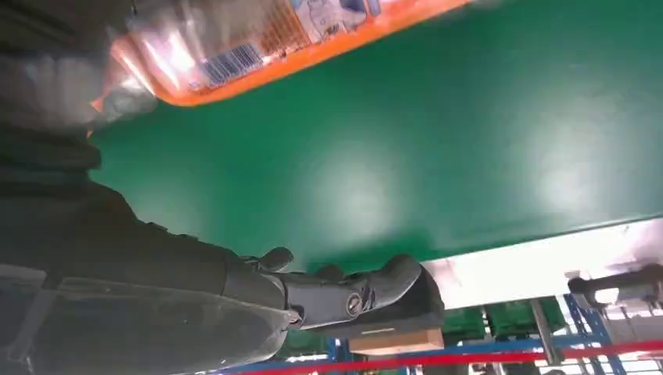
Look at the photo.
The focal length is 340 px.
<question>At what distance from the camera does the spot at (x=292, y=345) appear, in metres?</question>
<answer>Roughly 2.240 m.</answer>
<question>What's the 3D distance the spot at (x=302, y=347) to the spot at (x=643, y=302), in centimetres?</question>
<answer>My estimate is 189.5 cm.</answer>
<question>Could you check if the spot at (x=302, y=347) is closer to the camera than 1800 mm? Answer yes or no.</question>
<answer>No.</answer>
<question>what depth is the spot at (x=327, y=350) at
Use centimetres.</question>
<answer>219.8 cm from the camera.</answer>
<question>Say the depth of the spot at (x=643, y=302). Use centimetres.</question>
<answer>75.6 cm from the camera.</answer>
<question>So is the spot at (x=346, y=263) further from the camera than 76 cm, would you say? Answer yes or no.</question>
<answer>No.</answer>
